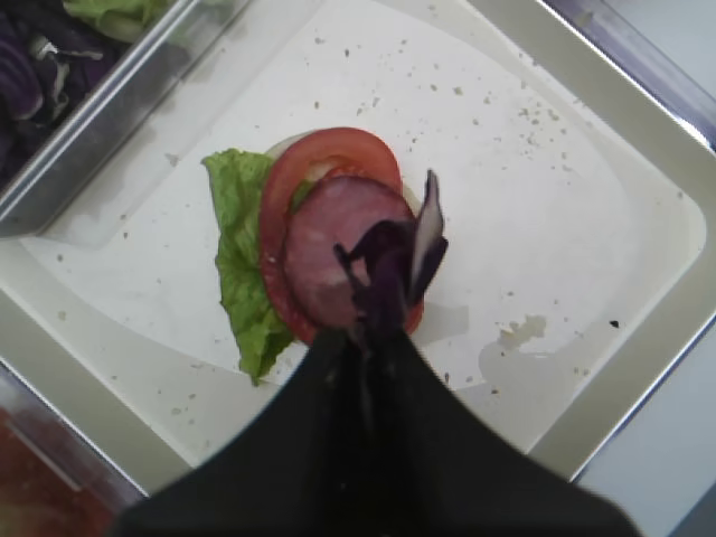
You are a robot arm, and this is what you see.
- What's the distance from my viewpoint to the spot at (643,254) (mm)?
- Approximately 242 millimetres
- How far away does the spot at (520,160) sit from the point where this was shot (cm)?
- Approximately 24.4 centimetres
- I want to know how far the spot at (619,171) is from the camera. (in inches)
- Approximately 9.6 inches
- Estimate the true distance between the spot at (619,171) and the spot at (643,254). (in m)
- Approximately 0.038 metres
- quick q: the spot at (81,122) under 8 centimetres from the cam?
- No
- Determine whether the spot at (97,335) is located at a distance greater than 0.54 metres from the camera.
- No
